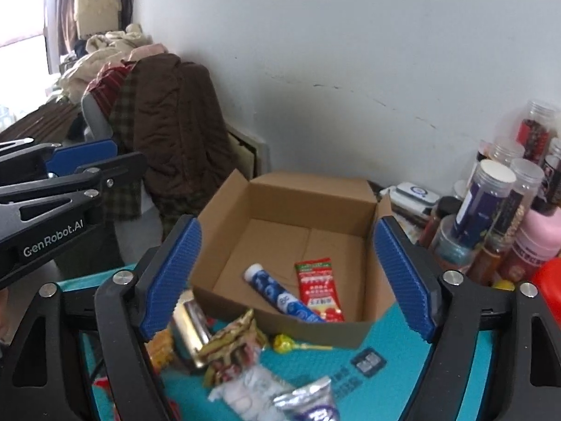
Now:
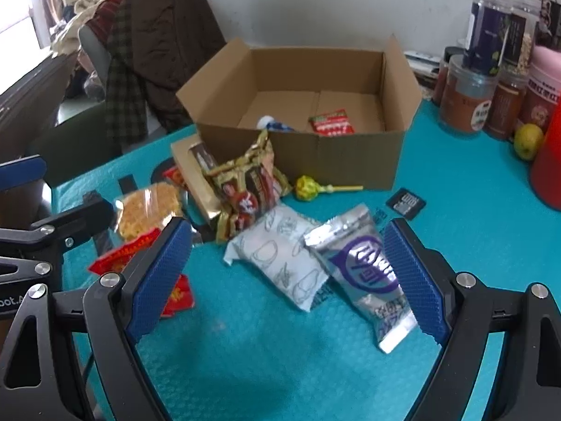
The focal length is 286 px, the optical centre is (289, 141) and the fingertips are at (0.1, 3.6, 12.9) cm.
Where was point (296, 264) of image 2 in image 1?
[265, 416]
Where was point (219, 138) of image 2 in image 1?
[210, 299]
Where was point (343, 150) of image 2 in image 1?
[319, 327]
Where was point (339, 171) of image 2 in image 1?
[314, 336]
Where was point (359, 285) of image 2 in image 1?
out of view
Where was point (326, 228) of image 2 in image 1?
[293, 394]
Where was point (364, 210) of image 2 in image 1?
[326, 381]
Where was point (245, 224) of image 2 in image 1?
[228, 379]
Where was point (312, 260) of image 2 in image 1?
[279, 413]
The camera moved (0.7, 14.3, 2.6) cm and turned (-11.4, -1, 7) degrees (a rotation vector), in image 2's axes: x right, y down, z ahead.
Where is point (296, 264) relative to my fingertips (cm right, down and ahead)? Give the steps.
Match in image 1: (265, 416)
Lens distortion: too large to triangulate
Depth ≈ 22.4 cm
Right of the camera ≈ 0.6 cm
Down from the camera ≈ 10.3 cm
From the fingertips = (right, down, depth) − fingertips = (0.6, 10.3, 22.4) − (0.1, 3.6, 12.9) = (0.5, 6.7, 9.5) cm
Between the fingers? no
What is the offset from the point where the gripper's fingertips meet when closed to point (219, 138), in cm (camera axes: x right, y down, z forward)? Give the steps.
Match in image 1: (210, 299)
Lens distortion: too large to triangulate
Depth ≈ 31.6 cm
Right of the camera = (x − centre x) × depth ÷ focal length = (219 − 289) × 31.6 ÷ 286 = -7.7 cm
Down from the camera = (y − centre y) × depth ÷ focal length = (138 − 141) × 31.6 ÷ 286 = -0.3 cm
From the fingertips = (right, down, depth) − fingertips = (-7.7, -0.3, 31.6) − (0.1, 3.6, 12.9) = (-7.8, -3.9, 18.7) cm
Between the fingers? no
